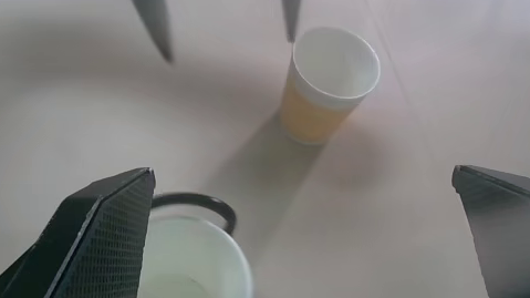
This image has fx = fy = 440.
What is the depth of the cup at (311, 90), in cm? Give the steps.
True span ≈ 9.6 cm
Edges: (282, 122), (360, 37)
Span in the image = √((360 − 282)² + (122 − 37)²) = 115 px
Depth = focal length × true span ÷ span in the image = 440 × 9.6 ÷ 115 = 36.7 cm
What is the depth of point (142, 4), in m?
0.250
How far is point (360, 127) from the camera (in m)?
0.415
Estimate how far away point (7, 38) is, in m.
0.377
